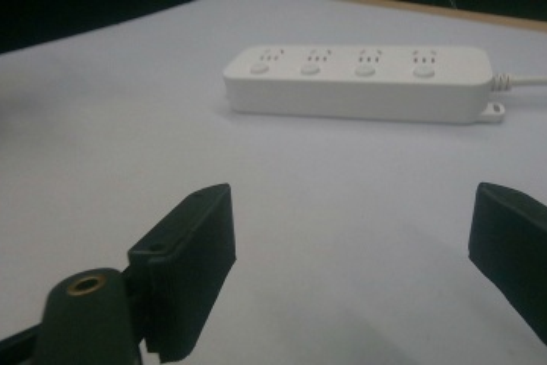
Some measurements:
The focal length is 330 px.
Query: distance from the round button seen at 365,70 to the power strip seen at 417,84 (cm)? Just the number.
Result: 3.9
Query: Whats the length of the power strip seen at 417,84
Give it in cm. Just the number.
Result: 19.2
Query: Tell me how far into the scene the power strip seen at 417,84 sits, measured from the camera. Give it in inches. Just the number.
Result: 8.8
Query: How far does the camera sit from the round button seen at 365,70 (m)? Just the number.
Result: 0.239
